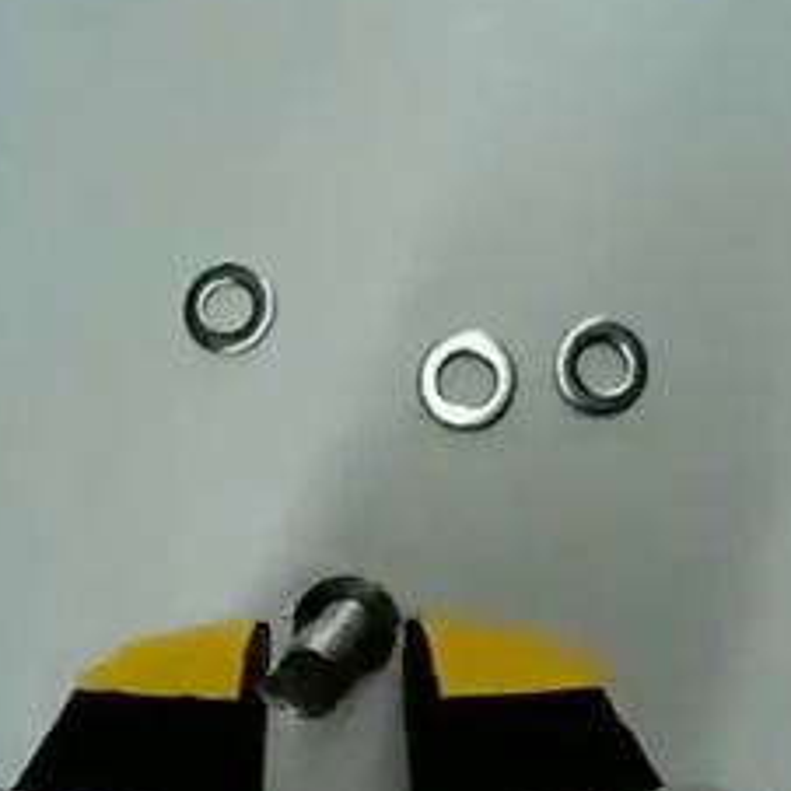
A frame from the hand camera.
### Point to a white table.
(36,5)

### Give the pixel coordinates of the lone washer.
(229,306)

